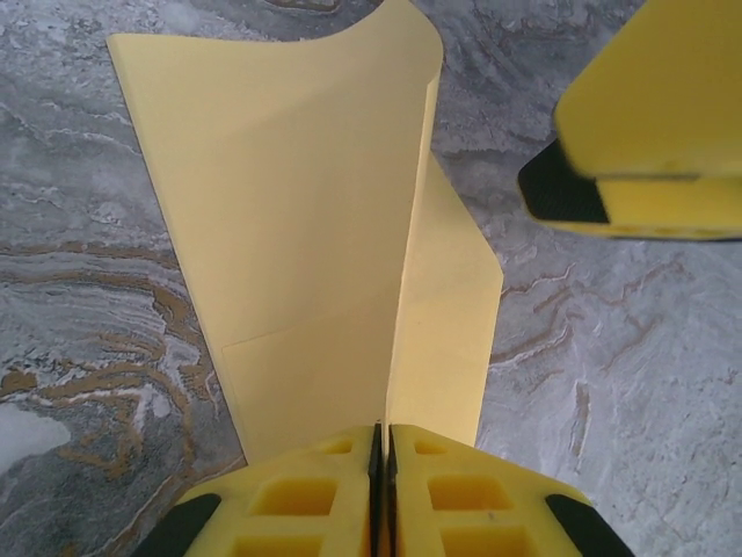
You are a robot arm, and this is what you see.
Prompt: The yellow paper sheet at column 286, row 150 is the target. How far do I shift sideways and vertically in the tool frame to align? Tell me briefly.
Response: It's 29 mm left and 48 mm up.

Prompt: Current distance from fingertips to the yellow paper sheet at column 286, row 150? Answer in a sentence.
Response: The yellow paper sheet at column 286, row 150 is located 89 mm from the end effector's fingertips.

